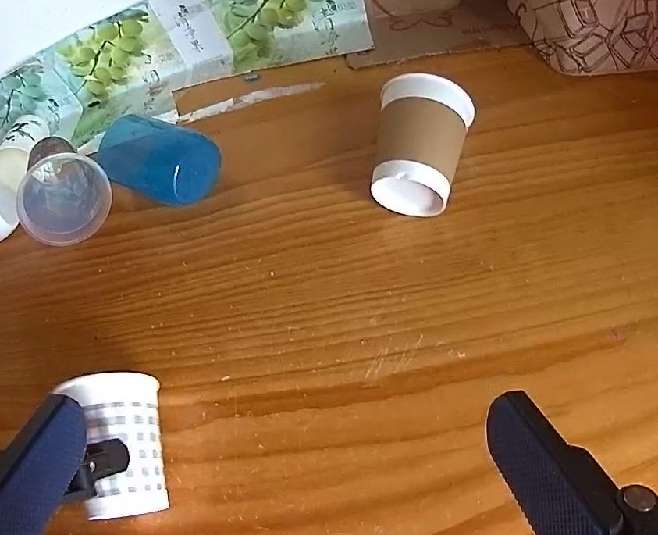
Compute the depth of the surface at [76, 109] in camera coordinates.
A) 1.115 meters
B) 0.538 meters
B)
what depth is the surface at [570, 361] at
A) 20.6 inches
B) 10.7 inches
B)
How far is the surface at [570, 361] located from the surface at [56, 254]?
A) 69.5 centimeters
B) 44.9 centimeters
B)
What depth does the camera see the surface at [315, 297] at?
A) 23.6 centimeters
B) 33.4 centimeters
B)
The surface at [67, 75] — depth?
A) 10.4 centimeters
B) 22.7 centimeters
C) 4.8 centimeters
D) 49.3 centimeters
D)
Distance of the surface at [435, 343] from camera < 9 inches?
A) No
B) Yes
A)
